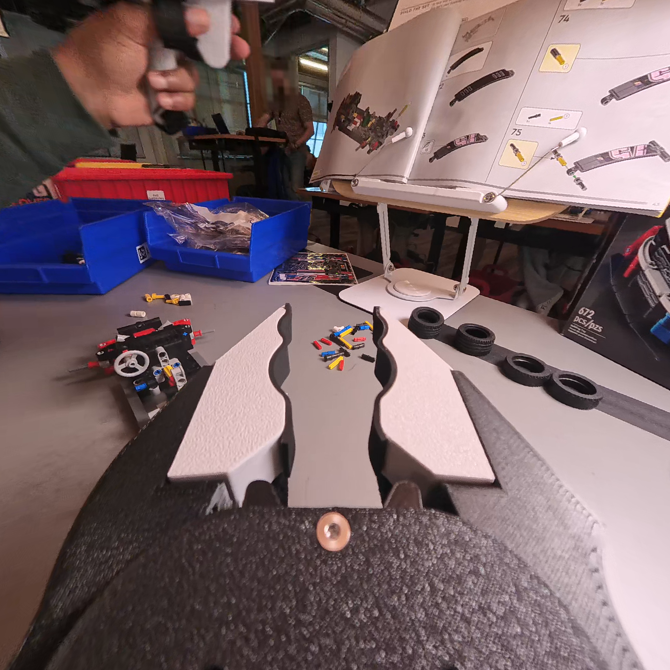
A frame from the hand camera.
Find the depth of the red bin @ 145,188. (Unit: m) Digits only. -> 0.722
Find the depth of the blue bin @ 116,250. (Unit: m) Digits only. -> 0.451
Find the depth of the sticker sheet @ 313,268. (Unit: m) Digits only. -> 0.578
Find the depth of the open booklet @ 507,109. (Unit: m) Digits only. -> 0.304
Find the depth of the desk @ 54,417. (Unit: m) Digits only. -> 0.237
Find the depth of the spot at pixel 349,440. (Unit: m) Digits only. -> 0.229
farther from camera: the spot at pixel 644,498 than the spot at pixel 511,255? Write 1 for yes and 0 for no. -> 0
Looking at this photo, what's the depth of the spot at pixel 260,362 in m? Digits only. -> 0.095
